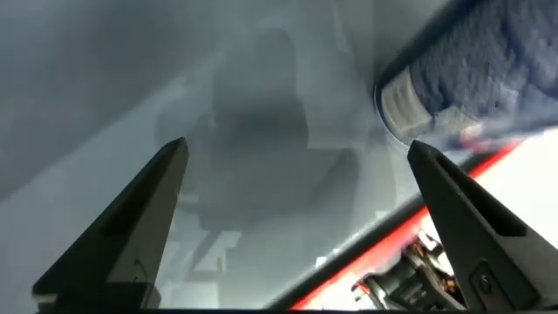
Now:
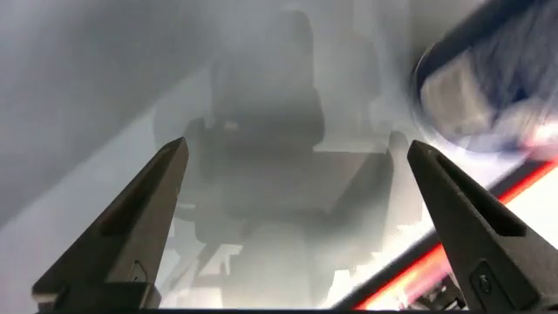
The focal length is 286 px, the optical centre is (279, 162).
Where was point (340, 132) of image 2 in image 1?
[318, 131]
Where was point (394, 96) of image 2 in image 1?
[363, 102]
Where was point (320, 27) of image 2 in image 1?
[301, 44]
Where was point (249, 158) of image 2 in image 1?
[241, 153]
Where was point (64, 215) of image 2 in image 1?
[73, 204]
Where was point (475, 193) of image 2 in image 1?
on the gripper
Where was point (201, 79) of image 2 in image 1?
[200, 86]
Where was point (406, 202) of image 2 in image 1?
[373, 190]
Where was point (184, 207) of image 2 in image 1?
[184, 196]
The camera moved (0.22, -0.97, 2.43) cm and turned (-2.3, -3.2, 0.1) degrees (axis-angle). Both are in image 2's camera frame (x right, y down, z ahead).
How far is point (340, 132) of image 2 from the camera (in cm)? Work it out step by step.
In image 1: (318, 131)
Lens distortion: small
Corrected for the turn = (318, 131) rotated by (2.3, 3.2, -0.1) degrees = (335, 119)
Parallax in y = 119 − 132 = -13 px
Pixels from centre = 119 − 162 = -43 px
Depth = (focal length × move down − pixels from centre × move ahead) ÷ parallax = (286 × (-0.97) − (-43) × 2.43) ÷ (-13) = (-277.42 − (-104.49)) ÷ (-13) = -172.93 ÷ (-13) = 13.3 cm
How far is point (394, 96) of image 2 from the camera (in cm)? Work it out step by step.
In image 1: (363, 102)
Lens distortion: small
Corrected for the turn = (363, 102) rotated by (2.3, 3.2, -0.1) degrees = (381, 89)
Parallax in x = 381 − 394 = -13 px
Pixels from centre = 381 − 279 = 102 px
Depth = (focal length × move right − pixels from centre × move ahead) ÷ parallax = (286 × 0.22 − 102 × 2.43) ÷ (-13) = (62.92 − 247.86) ÷ (-13) = -184.94 ÷ (-13) = 14.2 cm
